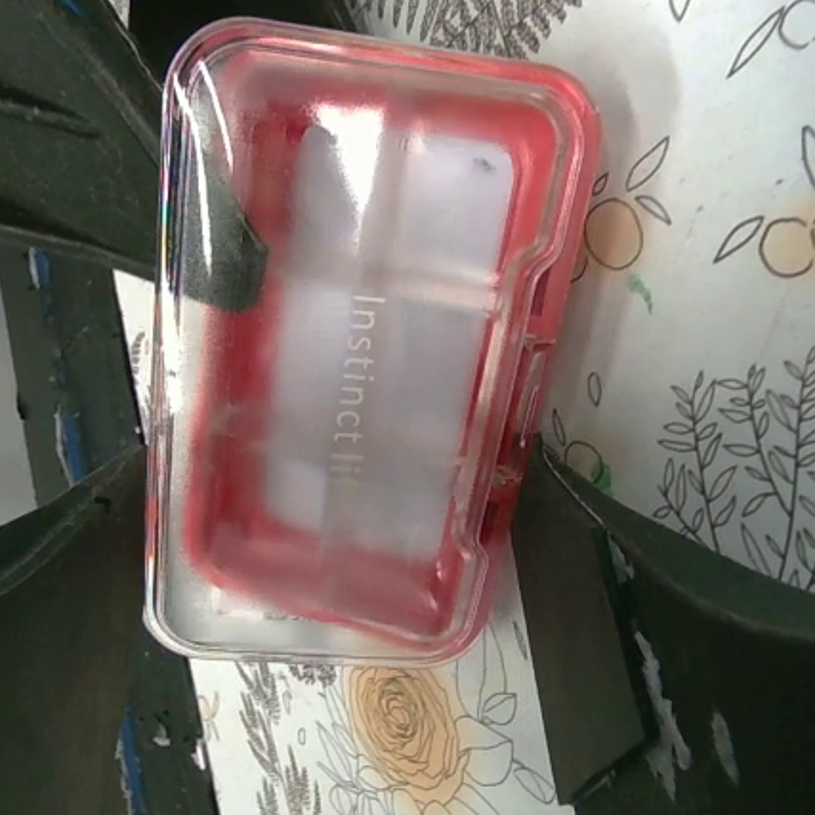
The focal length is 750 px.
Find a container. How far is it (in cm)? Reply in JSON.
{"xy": [375, 199], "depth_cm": 12.0}
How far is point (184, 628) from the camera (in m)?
0.138
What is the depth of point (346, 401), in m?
0.129
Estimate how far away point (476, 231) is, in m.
0.122
